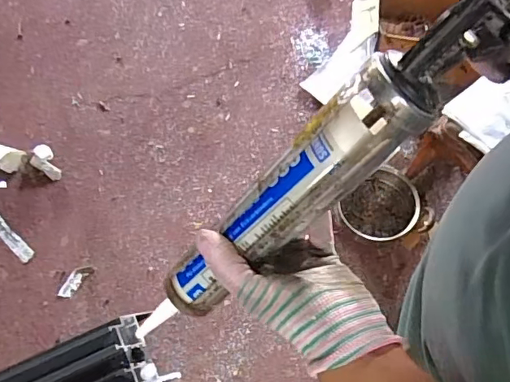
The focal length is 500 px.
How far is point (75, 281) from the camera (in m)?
1.407
